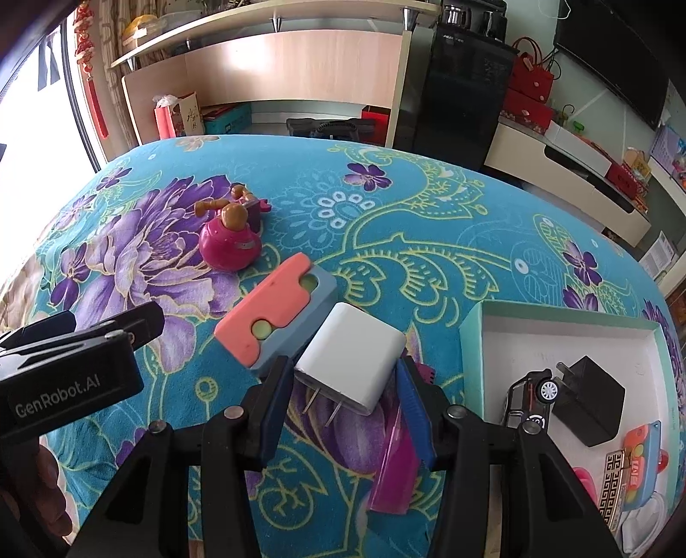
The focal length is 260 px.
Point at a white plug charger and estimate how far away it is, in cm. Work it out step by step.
Location: (348, 359)
Edges: (306, 348), (383, 389)
Size in pixels = sqrt((383 - 306)^2 + (389 - 348)^2) = 87 px
True size: about 3.9 cm
Distance from the camera = focal length * true size / size in pixels = 260 * 3.9 / 87 = 11.7 cm
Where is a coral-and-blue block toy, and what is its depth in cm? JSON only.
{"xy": [284, 310], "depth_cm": 13.4}
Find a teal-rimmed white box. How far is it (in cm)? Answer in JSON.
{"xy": [508, 340], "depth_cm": 14.6}
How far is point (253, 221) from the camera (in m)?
0.179
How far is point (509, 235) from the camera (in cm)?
19.9
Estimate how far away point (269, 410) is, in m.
0.076
